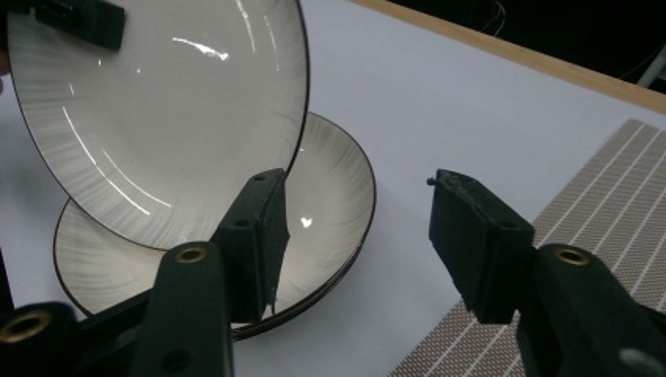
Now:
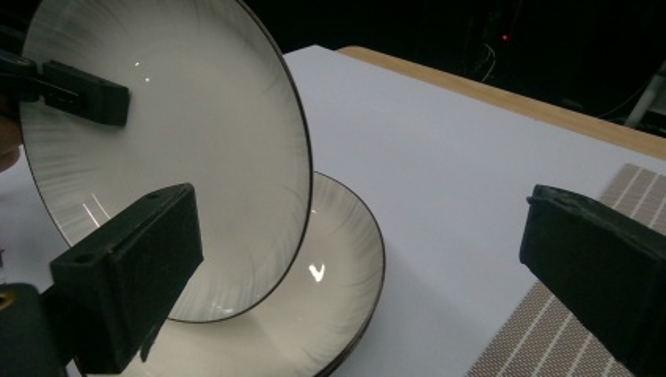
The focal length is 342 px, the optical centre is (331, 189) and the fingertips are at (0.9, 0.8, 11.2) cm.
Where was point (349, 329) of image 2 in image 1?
[334, 263]
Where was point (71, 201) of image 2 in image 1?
[58, 129]
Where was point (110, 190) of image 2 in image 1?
[102, 120]
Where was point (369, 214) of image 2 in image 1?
[363, 155]
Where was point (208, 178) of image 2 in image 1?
[203, 108]
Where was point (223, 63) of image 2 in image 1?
out of view
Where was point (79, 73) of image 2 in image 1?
out of view
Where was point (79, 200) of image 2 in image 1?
[67, 128]
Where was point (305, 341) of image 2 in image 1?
[293, 274]
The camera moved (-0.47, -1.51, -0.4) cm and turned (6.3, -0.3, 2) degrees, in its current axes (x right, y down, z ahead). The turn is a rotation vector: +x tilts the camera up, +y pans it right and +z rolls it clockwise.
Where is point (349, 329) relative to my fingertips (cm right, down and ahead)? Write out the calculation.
Same point in image 1: (334, 263)
Lens distortion: small
With the camera's turn undone = (334, 263) rotated by (-6.3, 0.3, -2) degrees = (339, 303)
Shift in y = 303 - 329 = -26 px
Pixels from centre = 303 - 189 = 114 px
Depth = (focal length * move down - pixels from centre * move ahead) / shift = (342 * (-1.51) - 114 * (-0.4)) / (-26) = (-516.42 - (-45.6)) / (-26) = -470.82 / (-26) = 18.1 cm
Right of the camera = (x - centre x) * depth / focal length = (349 - 331) * 18.1 / 342 = 1.0 cm
Down from the camera = (y - centre y) * depth / focal length = (329 - 189) * 18.1 / 342 = 7.4 cm
Offset = (right, down, depth) - fingertips = (1.0, 7.4, 18.1) - (0.9, 0.8, 11.2) = (0.1, 6.6, 6.9) cm
If I closed now, would that point be between the fingertips? no
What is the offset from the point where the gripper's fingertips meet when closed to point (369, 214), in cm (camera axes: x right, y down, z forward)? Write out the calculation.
Same point in image 1: (363, 155)
Lens distortion: small
With the camera's turn undone = (363, 155) rotated by (-6.3, 0.3, -2) degrees = (364, 192)
Shift in y = 192 - 214 = -22 px
Pixels from centre = 192 - 189 = 3 px
Depth = (focal length * move down - pixels from centre * move ahead) / shift = (342 * (-1.51) - 3 * (-0.4)) / (-22) = (-516.42 - (-1.2)) / (-22) = -515.22 / (-22) = 23.4 cm
Right of the camera = (x - centre x) * depth / focal length = (369 - 331) * 23.4 / 342 = 2.6 cm
Down from the camera = (y - centre y) * depth / focal length = (214 - 189) * 23.4 / 342 = 1.7 cm
Offset = (right, down, depth) - fingertips = (2.6, 1.7, 23.4) - (0.9, 0.8, 11.2) = (1.7, 0.9, 12.2) cm
If I closed now, would that point be between the fingertips? no
